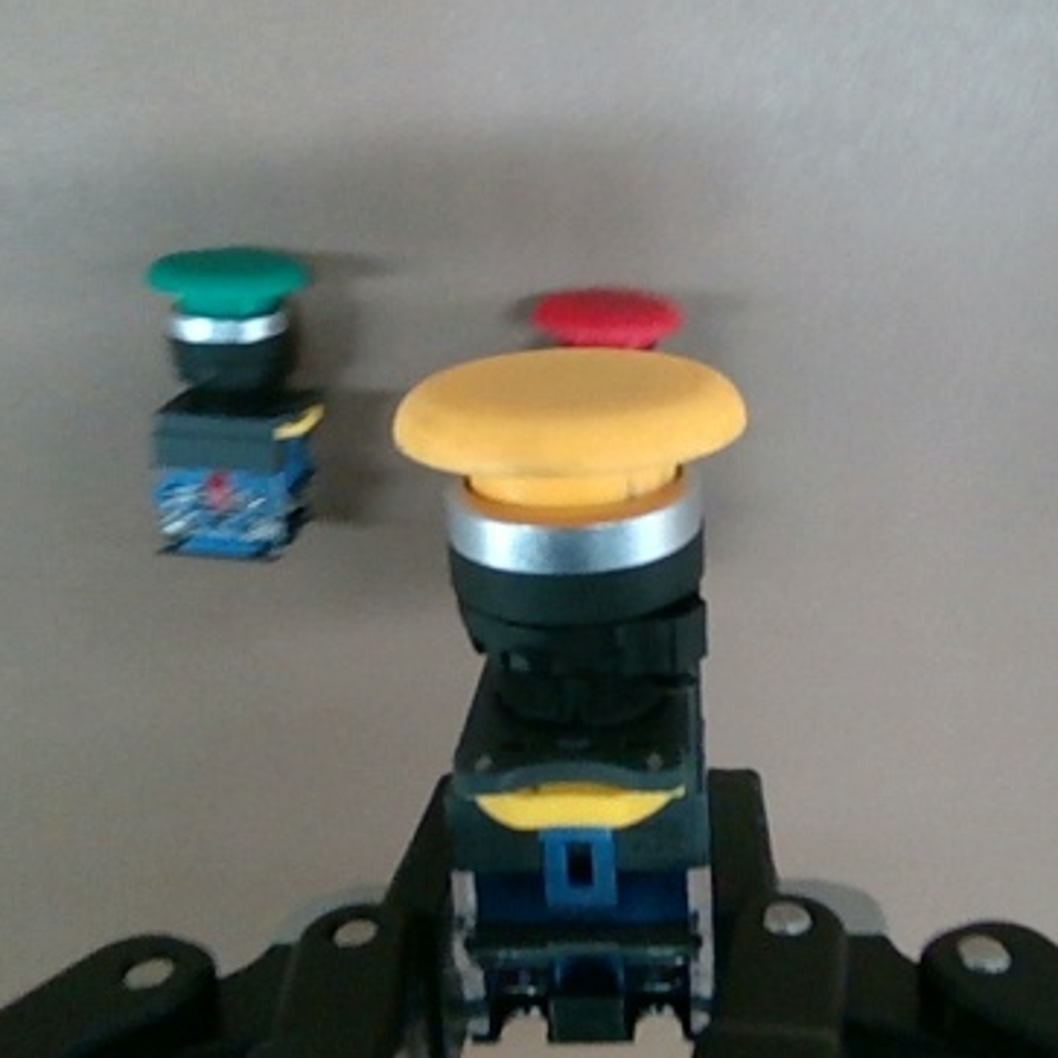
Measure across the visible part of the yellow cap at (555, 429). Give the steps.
Real size ≈ 4.1 cm
Endpoints: (394, 429), (741, 429)
Apparent size = 741 − 394 = 347 px
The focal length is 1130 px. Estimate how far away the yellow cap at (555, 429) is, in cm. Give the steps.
Distance = focal length × real size ÷ apparent size = 1130 × 4.1 ÷ 347 = 13.4 cm
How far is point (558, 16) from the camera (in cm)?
29.1
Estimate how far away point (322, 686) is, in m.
0.341
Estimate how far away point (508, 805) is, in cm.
12.5
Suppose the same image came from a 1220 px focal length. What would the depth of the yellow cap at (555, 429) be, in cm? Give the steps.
Distance = focal length × real size ÷ apparent size = 1220 × 4.1 ÷ 347 = 14.4 cm
